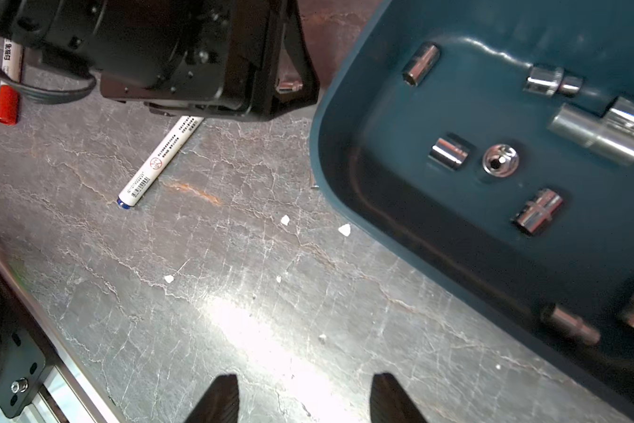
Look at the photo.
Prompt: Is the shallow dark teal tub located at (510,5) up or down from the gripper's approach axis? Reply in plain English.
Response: For pointing at the shallow dark teal tub located at (510,5), the required vertical shift in the tool frame is up.

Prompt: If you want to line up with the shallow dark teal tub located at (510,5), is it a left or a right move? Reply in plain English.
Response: Relative to the end effector, the shallow dark teal tub located at (510,5) falls on the right.

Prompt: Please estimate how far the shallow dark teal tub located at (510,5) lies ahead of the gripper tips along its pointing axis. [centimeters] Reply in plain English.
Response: Projected onto the approach axis, the distance from the fingertips to the shallow dark teal tub located at (510,5) comes to 16.5 cm.

